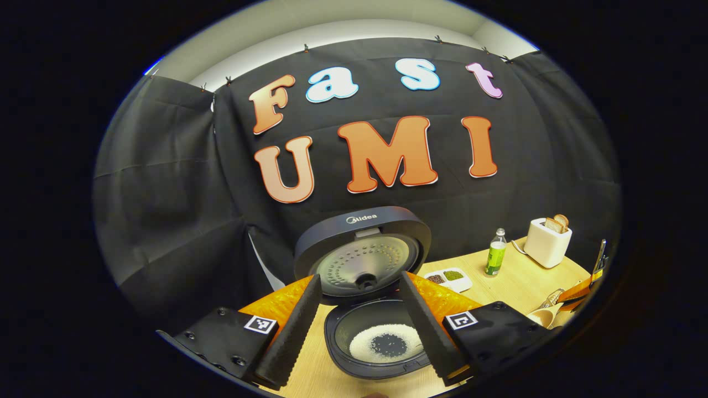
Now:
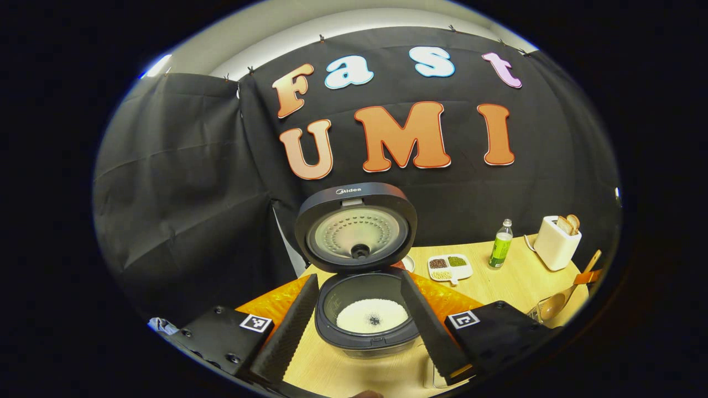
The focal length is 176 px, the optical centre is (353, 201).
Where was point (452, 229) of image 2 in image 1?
[442, 243]
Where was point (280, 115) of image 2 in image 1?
[256, 131]
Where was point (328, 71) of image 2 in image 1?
[310, 83]
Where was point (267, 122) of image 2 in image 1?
[241, 139]
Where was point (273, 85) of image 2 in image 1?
[250, 97]
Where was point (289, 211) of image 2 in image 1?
[266, 237]
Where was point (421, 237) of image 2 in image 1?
hidden
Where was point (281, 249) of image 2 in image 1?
[261, 277]
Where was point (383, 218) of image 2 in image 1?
[395, 245]
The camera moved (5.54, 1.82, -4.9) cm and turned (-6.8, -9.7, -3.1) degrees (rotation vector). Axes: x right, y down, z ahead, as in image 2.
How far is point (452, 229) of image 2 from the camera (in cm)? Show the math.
In image 1: (442, 243)
Lens distortion: too large to triangulate
Depth by eye ≈ 67.9 cm
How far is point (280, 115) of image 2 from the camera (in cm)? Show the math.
In image 1: (256, 131)
Lens distortion: too large to triangulate
Depth by eye ≈ 80.3 cm
